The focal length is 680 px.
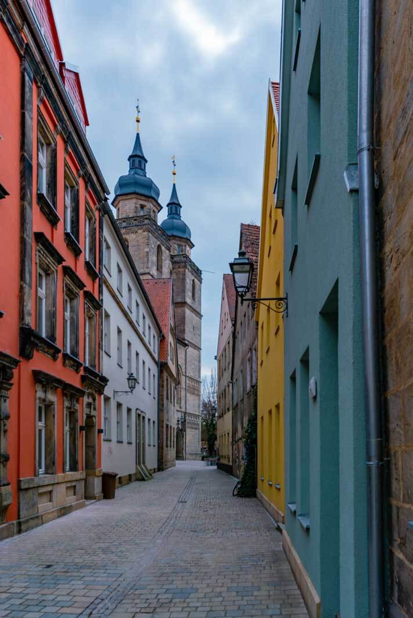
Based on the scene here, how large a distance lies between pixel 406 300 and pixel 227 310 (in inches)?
1440

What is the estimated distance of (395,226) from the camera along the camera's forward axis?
130 inches

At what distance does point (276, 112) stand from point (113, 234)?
35.1ft

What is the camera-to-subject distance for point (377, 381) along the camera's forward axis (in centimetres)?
356

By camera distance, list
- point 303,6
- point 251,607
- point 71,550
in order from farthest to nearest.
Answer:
1. point 71,550
2. point 303,6
3. point 251,607

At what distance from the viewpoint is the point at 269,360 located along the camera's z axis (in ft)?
49.6

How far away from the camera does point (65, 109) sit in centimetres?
1561

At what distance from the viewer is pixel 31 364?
497 inches

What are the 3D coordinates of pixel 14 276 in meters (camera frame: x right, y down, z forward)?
(-3.30, -0.56, 11.60)

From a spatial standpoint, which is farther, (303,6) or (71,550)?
(71,550)

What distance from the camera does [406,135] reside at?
3092 mm

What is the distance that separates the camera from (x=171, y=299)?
162 ft

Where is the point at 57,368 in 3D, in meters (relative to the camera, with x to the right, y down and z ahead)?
(-3.24, 1.30, 14.74)

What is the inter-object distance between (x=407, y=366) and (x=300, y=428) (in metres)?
4.65

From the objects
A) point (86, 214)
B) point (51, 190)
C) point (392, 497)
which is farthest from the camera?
point (86, 214)

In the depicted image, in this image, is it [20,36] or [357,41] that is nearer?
[357,41]

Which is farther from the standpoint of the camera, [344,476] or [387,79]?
[344,476]

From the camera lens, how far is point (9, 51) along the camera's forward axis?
11539 millimetres

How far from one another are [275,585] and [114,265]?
58.6ft

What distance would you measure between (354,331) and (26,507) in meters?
9.47

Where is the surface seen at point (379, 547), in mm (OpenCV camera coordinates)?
(885, 1218, 3459)

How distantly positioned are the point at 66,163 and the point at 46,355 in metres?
5.15

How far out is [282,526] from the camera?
11.6 metres
